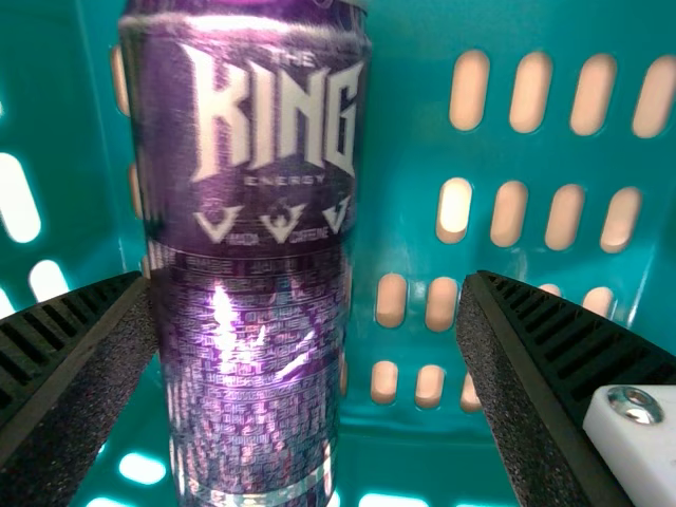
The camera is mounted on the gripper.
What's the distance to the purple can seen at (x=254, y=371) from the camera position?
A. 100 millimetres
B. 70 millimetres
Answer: A
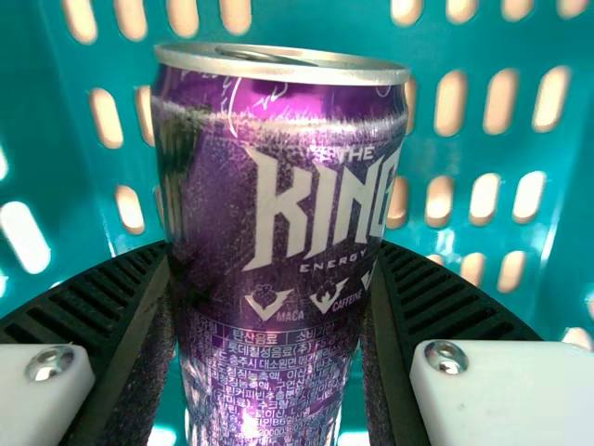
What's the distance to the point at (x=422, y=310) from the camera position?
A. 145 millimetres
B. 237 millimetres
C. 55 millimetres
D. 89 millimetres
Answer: D
